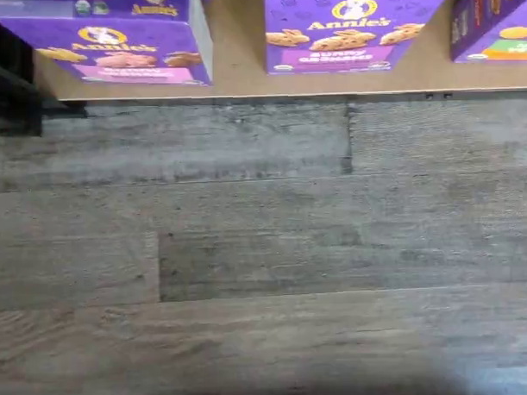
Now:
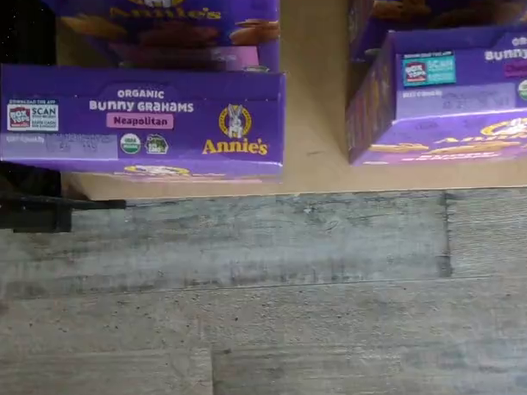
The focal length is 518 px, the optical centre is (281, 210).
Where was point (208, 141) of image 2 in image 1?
[135, 5]
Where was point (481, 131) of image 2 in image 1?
[332, 13]
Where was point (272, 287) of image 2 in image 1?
[209, 183]
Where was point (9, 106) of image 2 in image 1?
out of view
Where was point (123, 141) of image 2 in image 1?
[77, 5]
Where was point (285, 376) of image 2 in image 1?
[218, 253]
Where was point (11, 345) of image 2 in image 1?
out of view
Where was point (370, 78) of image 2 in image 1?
out of view
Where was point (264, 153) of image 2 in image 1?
[175, 14]
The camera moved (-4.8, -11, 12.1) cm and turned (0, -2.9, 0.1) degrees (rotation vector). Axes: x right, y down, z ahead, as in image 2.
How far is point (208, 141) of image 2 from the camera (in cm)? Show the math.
Same point in image 1: (135, 5)
Lens distortion: small
Corrected for the turn = (135, 5) rotated by (0, 2.9, -0.1) degrees = (163, 8)
Parallax in y = 8 - 141 = -133 px
Pixels from centre = 8 - 210 = -202 px
Depth = (focal length * move down - pixels from centre * move ahead) / parallax = (518 * (-11) - (-202) * 12.1) / (-133) = (-5698 - (-2444.2)) / (-133) = -3253.8 / (-133) = 24.5 cm
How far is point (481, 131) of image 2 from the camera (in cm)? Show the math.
Same point in image 1: (332, 13)
Lens distortion: small
Corrected for the turn = (332, 13) rotated by (0, 2.9, -0.1) degrees = (358, 12)
Parallax in x = 358 - 481 = -123 px
Pixels from centre = 358 - 281 = 77 px
Depth = (focal length * move right - pixels from centre * move ahead) / parallax = (518 * (-4.8) - 77 * 12.1) / (-123) = (-2486.4 - 931.7) / (-123) = -3418.1 / (-123) = 27.8 cm
